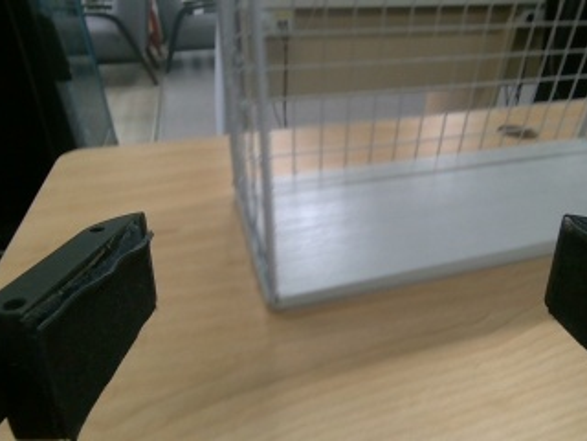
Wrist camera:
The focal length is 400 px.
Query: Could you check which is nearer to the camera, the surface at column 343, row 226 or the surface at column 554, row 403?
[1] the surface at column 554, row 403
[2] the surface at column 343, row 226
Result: 1
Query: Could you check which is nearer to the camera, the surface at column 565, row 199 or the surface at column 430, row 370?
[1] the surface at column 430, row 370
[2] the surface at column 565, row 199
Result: 1
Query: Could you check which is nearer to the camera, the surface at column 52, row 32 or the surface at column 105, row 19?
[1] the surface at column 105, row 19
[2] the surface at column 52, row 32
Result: 2
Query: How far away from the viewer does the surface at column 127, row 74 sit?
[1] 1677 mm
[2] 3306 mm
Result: 2
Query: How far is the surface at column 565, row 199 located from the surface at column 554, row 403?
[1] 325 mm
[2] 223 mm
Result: 2
